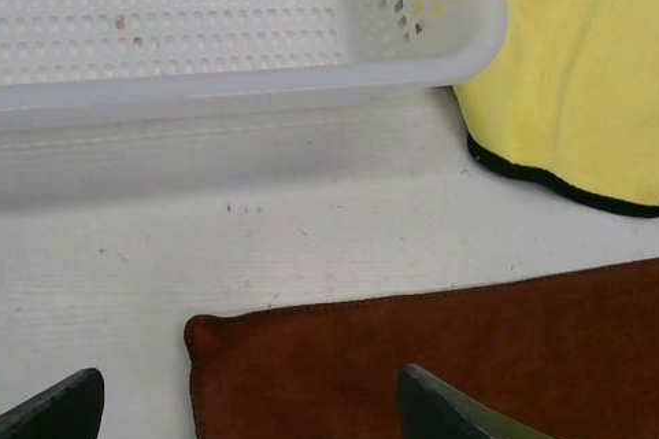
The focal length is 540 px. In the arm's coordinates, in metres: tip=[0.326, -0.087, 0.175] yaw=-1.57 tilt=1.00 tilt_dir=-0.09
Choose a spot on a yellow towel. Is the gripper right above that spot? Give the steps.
Yellow towel: pixel (580, 110)
Where the gripper would land: (221, 370)
Error right in the picture ≈ 0.246 m
Error up in the picture ≈ 0.179 m
Picture right, in the arm's axes = (cos(yaw), sin(yaw)) = (cos(-1.57), sin(-1.57)) = (0.001, -1.000)
Picture up, in the arm's axes = (-sin(yaw), cos(yaw)) = (1.000, 0.001)
Move = error right × picture right + error up × picture up = 0.246 × (0.001, -1.000) + 0.179 × (1.000, 0.001) = (0.179, -0.246) m
Goal = tip + move = (0.326, -0.087) + (0.179, -0.246) = (0.505, -0.333) m
Distance to move = √(0.179² + (-0.246)²) = 0.304 m
Lined up (within 0.02 m)? 0.304 ≥ 0.02, so no
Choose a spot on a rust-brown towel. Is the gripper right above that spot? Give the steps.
Rust-brown towel: pixel (592, 357)
Where the gripper would land: (221, 370)
Error right in the picture ≈ 0.240 m
Error up in the picture ≈ 0.008 m
Picture right, in the arm's axes = (cos(yaw), sin(yaw)) = (cos(-1.57), sin(-1.57)) = (0.001, -1.000)
Picture up, in the arm's axes = (-sin(yaw), cos(yaw)) = (1.000, 0.001)
Move = error right × picture right + error up × picture up = 0.240 × (0.001, -1.000) + 0.008 × (1.000, 0.001) = (0.008, -0.240) m
Goal = tip + move = (0.326, -0.087) + (0.008, -0.240) = (0.334, -0.327) m
Distance to move = √(0.008² + (-0.240)²) = 0.240 m
Lined up (within 0.02 m)? 0.240 ≥ 0.02, so no
